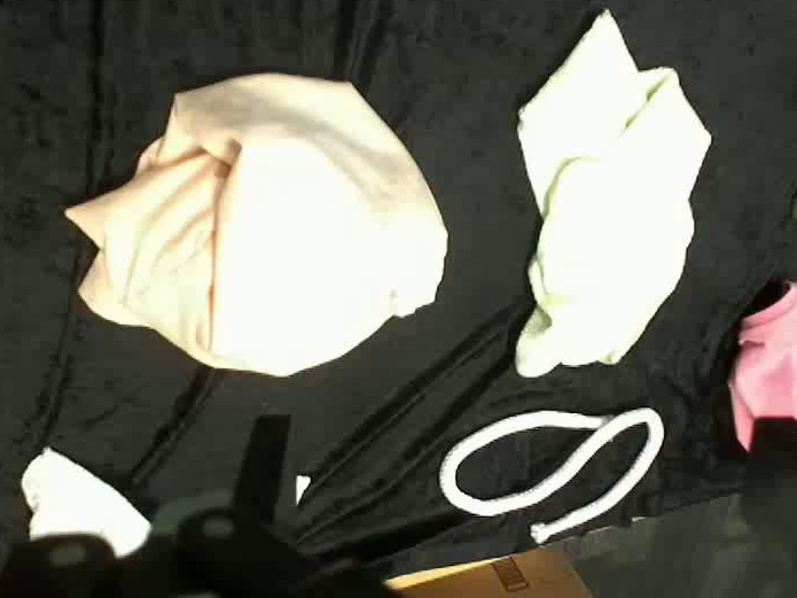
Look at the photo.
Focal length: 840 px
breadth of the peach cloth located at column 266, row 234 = 23.7 cm
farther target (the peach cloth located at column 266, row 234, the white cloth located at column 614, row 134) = The white cloth
